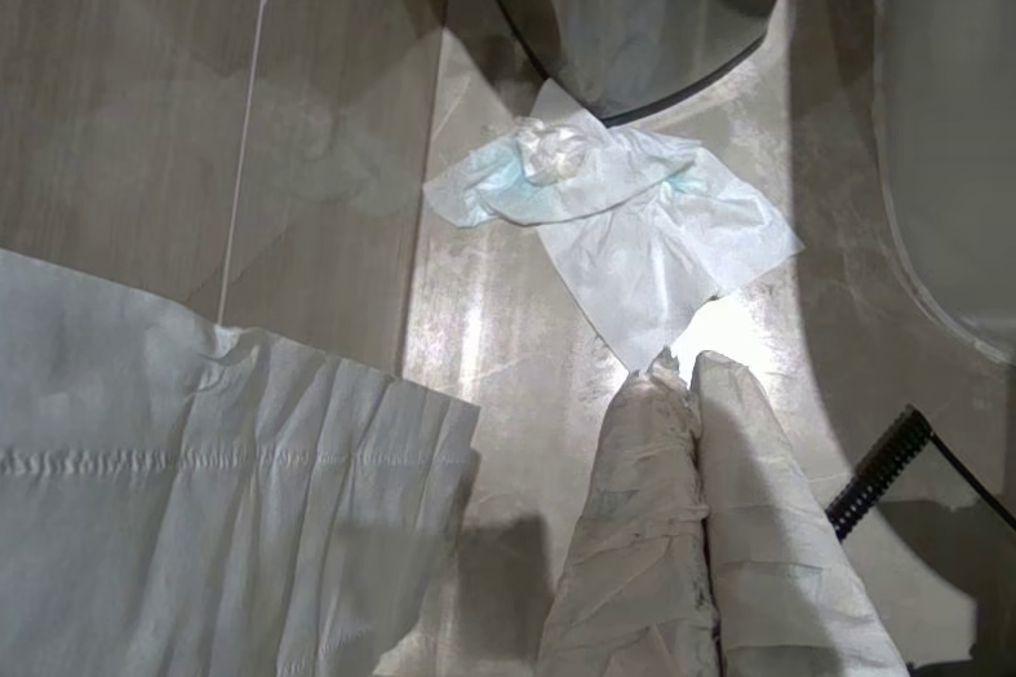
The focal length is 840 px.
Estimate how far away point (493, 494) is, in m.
0.62
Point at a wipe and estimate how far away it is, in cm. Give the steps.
Location: (659, 229)
Edge pixels: (563, 278), (677, 138)
Apparent size = √((677 − 563)² + (278 − 138)²) = 181 px
True size ≈ 13.5 cm
Distance = focal length × true size / apparent size = 840 × 13.5 / 181 = 62.7 cm
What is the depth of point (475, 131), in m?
0.64
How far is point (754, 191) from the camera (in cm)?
63.6
